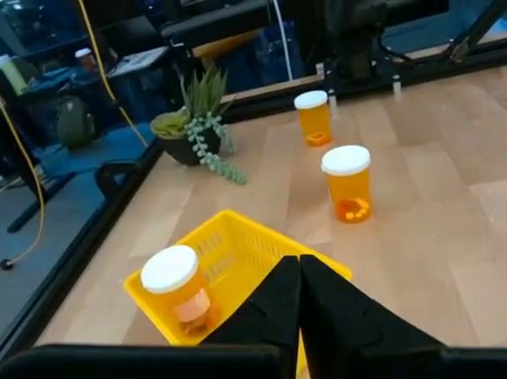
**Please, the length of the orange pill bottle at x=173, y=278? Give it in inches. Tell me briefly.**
Maybe 2.8 inches.

